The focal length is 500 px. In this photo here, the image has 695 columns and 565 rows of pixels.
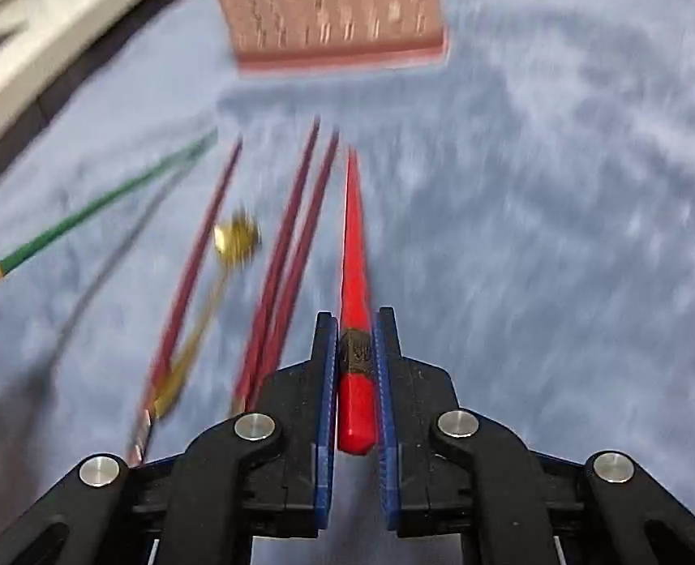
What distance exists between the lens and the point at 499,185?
27.1 cm

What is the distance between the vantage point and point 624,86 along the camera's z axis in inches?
11.87

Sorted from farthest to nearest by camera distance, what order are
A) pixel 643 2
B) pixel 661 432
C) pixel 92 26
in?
pixel 92 26
pixel 643 2
pixel 661 432

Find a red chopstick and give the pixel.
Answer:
(353, 244)

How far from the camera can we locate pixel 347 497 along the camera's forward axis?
189 millimetres

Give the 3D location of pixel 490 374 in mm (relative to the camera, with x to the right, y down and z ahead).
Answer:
(61, 41, 210)

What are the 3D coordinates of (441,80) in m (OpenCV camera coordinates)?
(0.070, -0.147, 0.344)

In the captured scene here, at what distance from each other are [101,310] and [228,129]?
16.5cm

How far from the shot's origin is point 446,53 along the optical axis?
368 millimetres

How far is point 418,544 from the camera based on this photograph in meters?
0.173

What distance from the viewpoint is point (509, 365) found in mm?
209

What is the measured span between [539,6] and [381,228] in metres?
0.312

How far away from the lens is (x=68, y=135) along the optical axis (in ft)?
1.298

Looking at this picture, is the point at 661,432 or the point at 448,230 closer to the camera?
the point at 661,432

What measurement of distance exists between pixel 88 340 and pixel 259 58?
276 mm

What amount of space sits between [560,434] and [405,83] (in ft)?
0.886

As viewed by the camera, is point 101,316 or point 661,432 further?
point 101,316

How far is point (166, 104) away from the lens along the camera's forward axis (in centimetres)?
39.2
